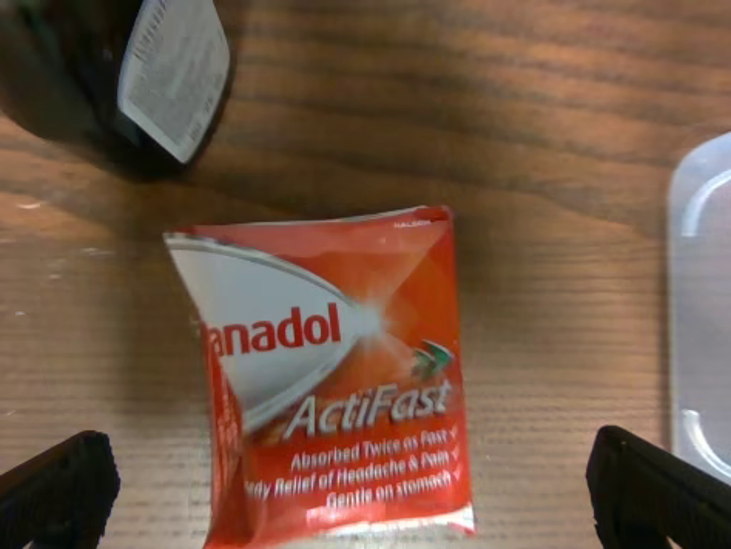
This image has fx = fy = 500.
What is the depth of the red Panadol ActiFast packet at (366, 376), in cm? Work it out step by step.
True size ≈ 5.8 cm
Edges: (212, 390), (461, 369)
Size in pixels = √((461 - 212)² + (390 - 369)²) = 250 px
Distance from the camera = focal length × true size / size in pixels = 500 × 5.8 / 250 = 11.6 cm
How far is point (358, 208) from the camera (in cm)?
15.2
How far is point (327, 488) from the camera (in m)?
0.11
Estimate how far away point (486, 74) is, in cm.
15.5
